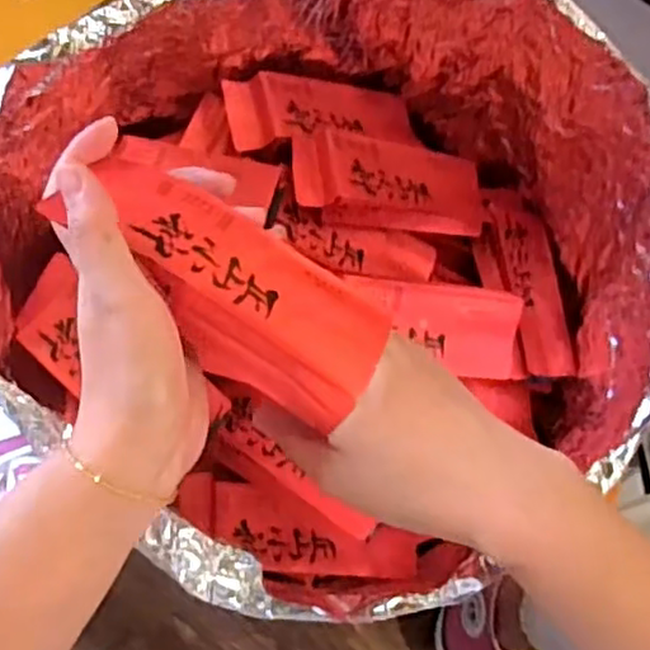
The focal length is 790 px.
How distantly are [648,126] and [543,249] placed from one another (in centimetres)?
14.5

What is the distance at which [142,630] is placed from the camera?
0.785m

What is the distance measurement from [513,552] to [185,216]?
18.3cm

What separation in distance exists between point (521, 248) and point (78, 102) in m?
0.300

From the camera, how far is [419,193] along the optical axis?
51.0 cm

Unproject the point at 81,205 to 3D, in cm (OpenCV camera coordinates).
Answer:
(-8.9, -4.4, 28.5)

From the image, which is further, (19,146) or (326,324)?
(19,146)

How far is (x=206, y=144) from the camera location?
519 mm

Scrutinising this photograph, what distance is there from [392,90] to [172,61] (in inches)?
6.58

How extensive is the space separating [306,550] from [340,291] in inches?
7.69

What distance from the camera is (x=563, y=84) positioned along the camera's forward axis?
1.517ft

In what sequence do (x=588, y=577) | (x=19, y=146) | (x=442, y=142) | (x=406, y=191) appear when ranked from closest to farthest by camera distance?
1. (x=588, y=577)
2. (x=19, y=146)
3. (x=406, y=191)
4. (x=442, y=142)

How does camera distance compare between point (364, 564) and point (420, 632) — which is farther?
point (420, 632)

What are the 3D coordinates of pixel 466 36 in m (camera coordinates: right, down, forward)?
(0.087, -0.179, 0.492)

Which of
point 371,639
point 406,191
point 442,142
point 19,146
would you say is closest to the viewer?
point 19,146

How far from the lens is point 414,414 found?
0.310 meters

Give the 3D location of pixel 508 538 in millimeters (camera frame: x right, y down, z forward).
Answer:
(68, 79, 301)

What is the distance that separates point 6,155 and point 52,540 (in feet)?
0.781

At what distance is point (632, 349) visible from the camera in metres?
0.466

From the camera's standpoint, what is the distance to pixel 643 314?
18.01 inches

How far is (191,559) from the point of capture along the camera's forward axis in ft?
1.169

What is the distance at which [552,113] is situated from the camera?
48.2 centimetres
